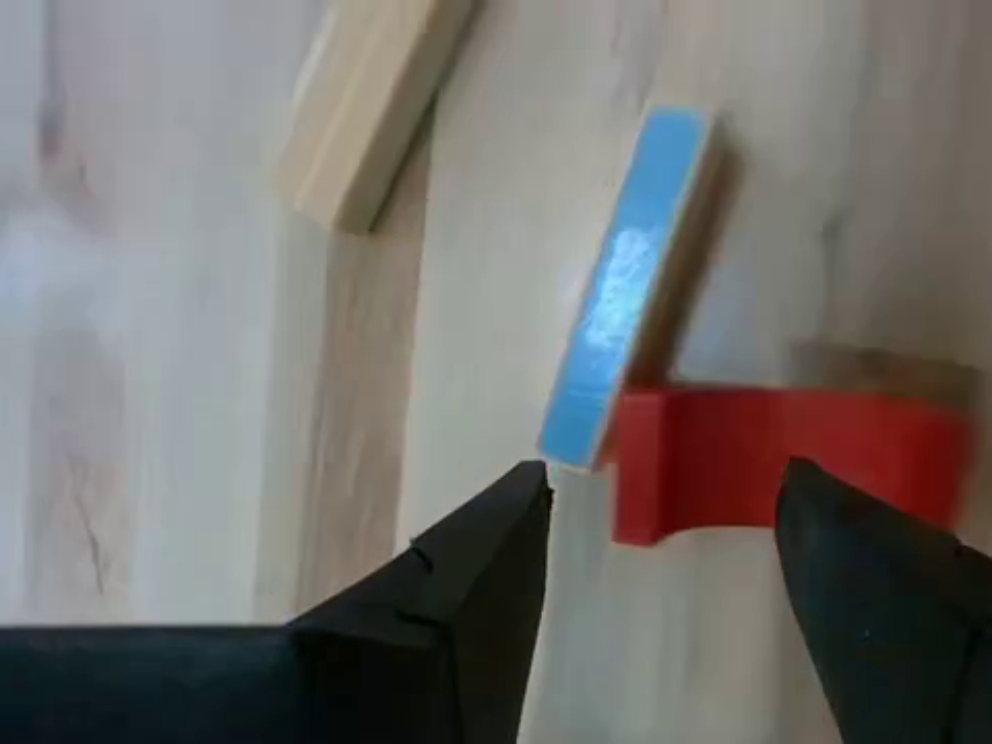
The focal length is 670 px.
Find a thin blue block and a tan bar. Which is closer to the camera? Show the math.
Thin blue block: pixel (623, 290), depth ≈ 12.8 cm
Tan bar: pixel (375, 106), depth ≈ 15.1 cm
Compare the depths: 12.8 < 15.1
Closer to the camera: thin blue block
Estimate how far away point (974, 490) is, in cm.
13.7
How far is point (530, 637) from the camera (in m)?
0.09
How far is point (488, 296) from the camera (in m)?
0.16
